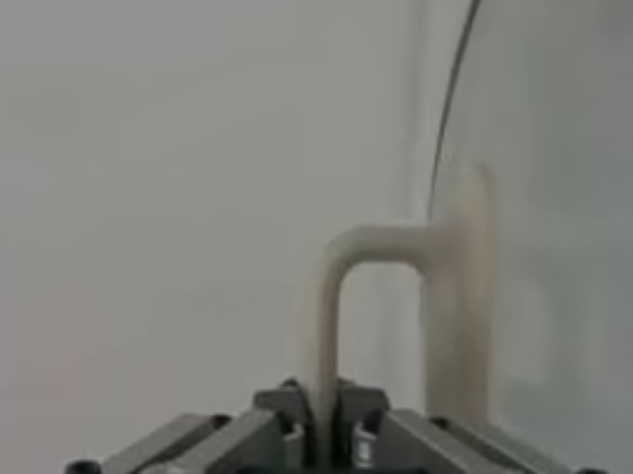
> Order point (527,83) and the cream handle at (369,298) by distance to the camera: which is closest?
point (527,83)
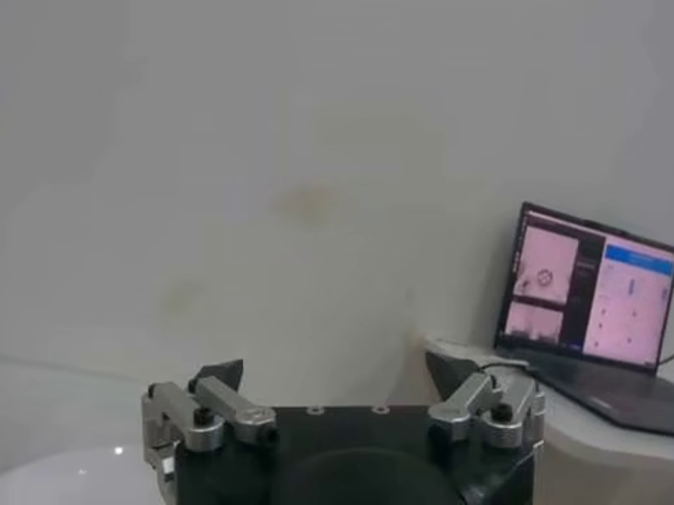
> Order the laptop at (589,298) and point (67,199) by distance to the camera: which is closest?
point (67,199)
